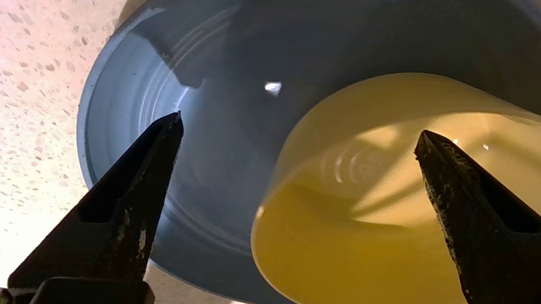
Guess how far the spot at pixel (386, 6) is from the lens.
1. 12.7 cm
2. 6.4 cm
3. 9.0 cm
1.
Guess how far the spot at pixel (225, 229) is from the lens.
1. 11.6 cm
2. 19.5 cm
2.
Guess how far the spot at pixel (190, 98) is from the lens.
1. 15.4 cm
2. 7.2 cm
1.
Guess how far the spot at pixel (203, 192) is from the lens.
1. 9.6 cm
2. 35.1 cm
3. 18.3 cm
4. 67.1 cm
3.
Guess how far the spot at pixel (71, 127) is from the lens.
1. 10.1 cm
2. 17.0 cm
2.
